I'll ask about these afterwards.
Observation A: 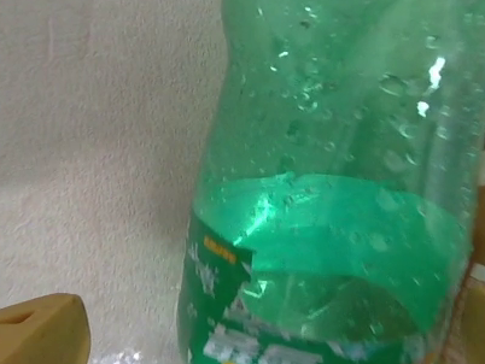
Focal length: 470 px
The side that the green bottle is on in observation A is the right.
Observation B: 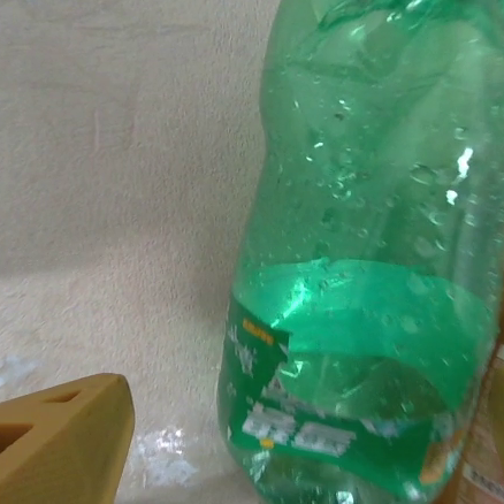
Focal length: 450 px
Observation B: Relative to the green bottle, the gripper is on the left.
